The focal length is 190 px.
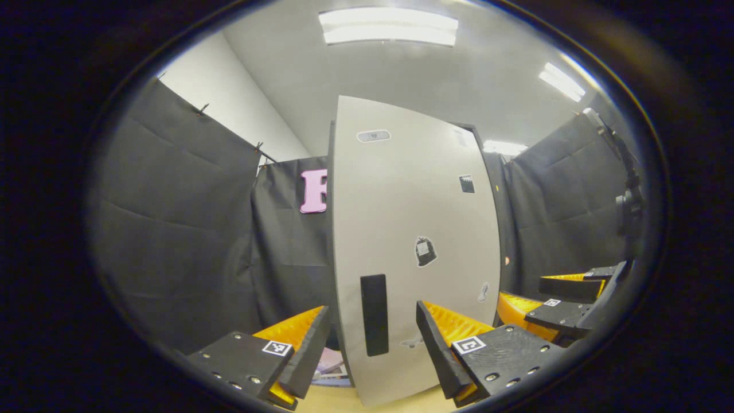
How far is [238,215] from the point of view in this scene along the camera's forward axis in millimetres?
936

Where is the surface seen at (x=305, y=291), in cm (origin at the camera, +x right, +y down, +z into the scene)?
(-34.0, 53.7, 90.6)

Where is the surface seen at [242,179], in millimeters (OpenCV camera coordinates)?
(-816, -215, 1015)

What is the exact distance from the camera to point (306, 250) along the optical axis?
100.1 centimetres

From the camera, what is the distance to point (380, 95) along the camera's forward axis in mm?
1725

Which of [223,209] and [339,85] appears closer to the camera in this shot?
[223,209]

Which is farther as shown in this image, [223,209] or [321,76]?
[321,76]

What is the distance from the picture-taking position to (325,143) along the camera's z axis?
2702 mm

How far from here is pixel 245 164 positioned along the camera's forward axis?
104.6cm

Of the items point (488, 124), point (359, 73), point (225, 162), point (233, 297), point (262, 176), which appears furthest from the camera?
point (488, 124)

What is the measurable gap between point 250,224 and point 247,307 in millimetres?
610

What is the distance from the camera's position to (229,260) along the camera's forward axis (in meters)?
0.786

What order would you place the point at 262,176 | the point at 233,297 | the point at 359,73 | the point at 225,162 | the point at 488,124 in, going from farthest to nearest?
the point at 488,124 > the point at 359,73 > the point at 262,176 > the point at 225,162 > the point at 233,297

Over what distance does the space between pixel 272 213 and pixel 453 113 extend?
240.8 centimetres

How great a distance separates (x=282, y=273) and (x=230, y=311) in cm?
44.2

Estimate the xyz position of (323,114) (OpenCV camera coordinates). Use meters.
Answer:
(-0.535, -1.370, 2.036)

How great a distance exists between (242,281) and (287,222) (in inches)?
20.07

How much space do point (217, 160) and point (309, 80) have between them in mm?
1416

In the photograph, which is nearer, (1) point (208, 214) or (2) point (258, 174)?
(1) point (208, 214)

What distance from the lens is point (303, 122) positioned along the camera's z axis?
2.161 metres

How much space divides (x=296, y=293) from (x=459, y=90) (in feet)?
8.520

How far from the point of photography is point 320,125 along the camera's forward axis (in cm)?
226.8

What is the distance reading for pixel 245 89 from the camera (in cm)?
114.8
